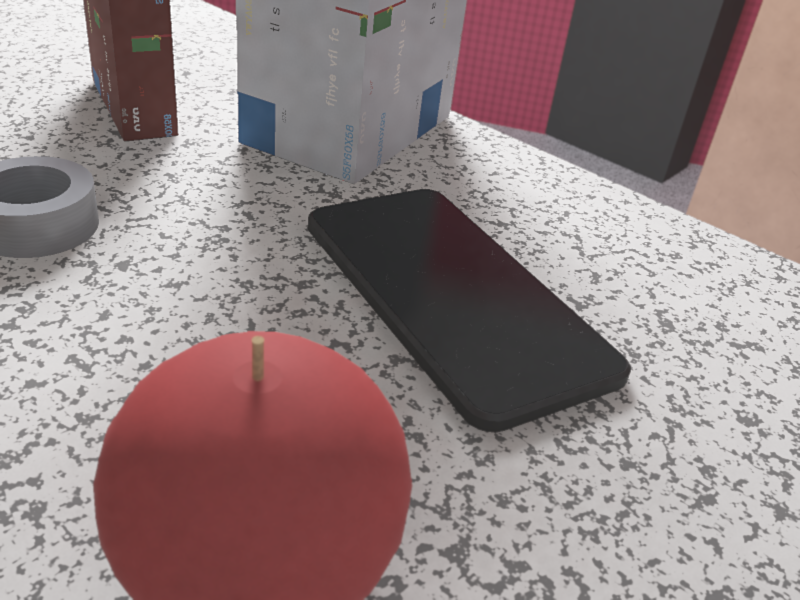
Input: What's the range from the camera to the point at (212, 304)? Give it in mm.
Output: 299 millimetres
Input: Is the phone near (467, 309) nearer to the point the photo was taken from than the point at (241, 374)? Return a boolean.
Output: false
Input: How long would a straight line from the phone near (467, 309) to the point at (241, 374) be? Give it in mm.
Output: 142 millimetres
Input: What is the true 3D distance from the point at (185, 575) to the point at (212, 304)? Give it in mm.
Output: 154 millimetres
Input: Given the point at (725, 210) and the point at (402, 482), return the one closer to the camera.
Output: the point at (402, 482)
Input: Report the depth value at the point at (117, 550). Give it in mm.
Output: 164 millimetres
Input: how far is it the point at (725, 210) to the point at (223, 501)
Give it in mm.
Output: 1561 millimetres
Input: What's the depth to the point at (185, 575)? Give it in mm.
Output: 156 millimetres
